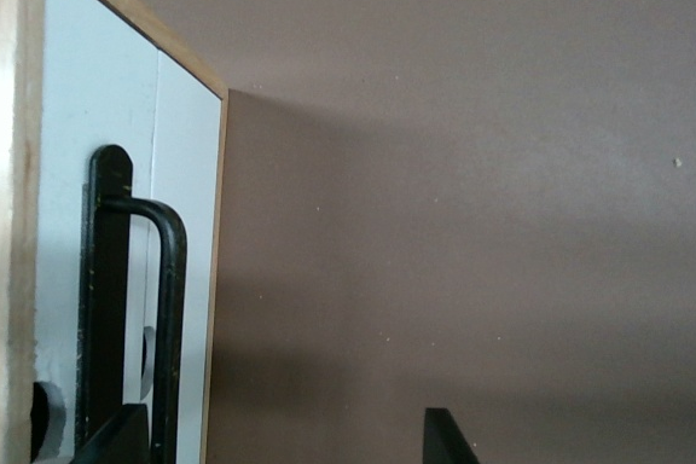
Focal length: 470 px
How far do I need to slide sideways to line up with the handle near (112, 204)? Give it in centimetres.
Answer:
The side offset from the fingertips to the handle near (112, 204) works out to 6.8 cm to the left.
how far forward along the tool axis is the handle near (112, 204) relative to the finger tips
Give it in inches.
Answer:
Projected onto the approach axis, the distance from the fingertips to the handle near (112, 204) comes to 0.9 in.
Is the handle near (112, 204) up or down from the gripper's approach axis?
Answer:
In the gripper's own frame, pointing straight at the handle near (112, 204) requires the gripper to move up.
